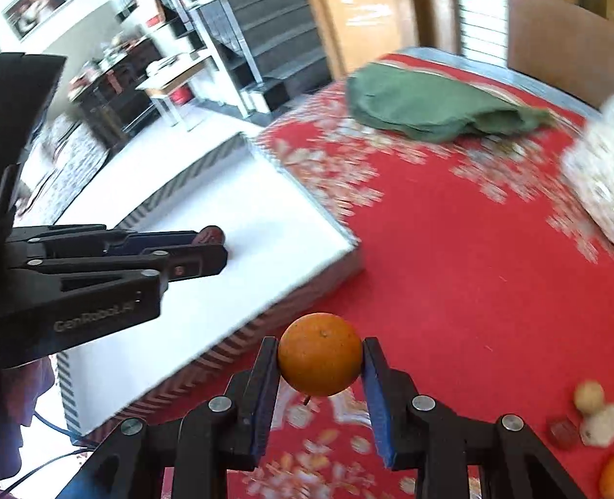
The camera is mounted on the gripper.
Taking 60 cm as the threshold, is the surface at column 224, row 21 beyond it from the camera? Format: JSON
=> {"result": true}
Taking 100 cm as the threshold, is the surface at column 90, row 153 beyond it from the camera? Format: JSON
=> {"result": true}
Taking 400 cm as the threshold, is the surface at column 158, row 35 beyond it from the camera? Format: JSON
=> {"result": false}
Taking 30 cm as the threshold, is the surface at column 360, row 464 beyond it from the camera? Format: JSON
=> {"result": false}
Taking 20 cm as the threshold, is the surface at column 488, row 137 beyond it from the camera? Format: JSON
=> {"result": true}
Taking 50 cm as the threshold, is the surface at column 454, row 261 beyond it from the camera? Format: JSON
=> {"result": false}
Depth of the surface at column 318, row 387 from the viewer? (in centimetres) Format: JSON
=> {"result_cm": 10.1}
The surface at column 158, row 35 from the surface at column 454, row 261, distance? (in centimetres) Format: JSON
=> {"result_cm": 309.5}
